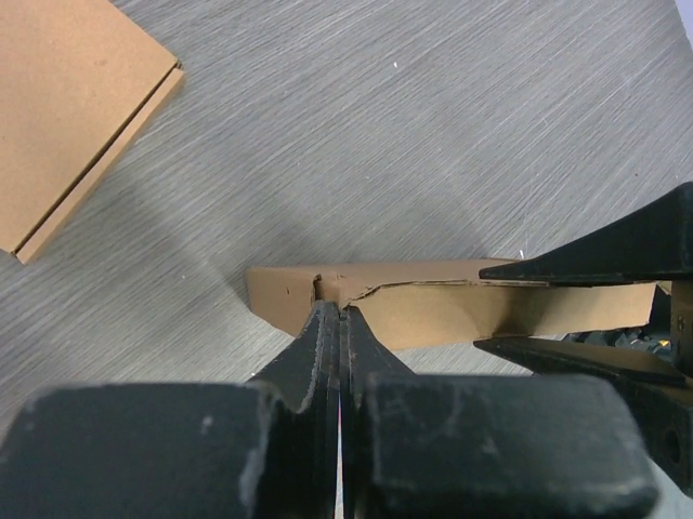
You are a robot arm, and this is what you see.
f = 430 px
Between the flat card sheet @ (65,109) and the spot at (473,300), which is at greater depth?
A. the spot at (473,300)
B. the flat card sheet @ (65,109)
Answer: B
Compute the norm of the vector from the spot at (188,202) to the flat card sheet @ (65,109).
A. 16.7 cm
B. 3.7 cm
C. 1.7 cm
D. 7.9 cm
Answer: D
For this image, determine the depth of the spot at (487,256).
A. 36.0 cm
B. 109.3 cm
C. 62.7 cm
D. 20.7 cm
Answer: A
